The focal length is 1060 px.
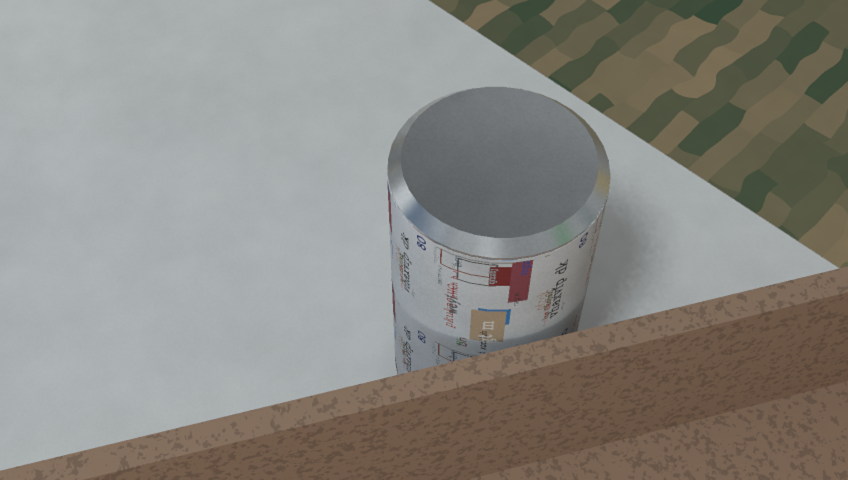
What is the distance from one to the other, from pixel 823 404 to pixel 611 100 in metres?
1.109

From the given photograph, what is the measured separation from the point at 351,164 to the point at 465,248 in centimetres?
18.2

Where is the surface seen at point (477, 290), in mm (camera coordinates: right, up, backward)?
(16, -15, -310)

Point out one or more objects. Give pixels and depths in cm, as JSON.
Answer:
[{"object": "can", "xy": [491, 223], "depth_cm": 29.7}]

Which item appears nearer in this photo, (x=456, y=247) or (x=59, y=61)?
(x=456, y=247)

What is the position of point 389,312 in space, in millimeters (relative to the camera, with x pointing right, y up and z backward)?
(-14, -29, -424)

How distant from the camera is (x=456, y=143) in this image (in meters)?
0.315

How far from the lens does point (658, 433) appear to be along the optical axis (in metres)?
0.390

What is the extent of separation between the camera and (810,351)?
0.370 m

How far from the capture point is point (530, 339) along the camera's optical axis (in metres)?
0.335

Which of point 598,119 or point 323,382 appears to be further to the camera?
point 598,119

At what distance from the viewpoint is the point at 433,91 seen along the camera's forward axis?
1.624ft

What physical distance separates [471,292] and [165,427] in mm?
148

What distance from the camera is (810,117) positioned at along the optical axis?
1.452m

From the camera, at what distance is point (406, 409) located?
0.322 m

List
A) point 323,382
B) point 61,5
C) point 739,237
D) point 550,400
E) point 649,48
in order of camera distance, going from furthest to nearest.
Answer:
1. point 649,48
2. point 61,5
3. point 739,237
4. point 323,382
5. point 550,400

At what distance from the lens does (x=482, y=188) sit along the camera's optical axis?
305 millimetres

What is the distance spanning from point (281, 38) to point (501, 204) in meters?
0.249
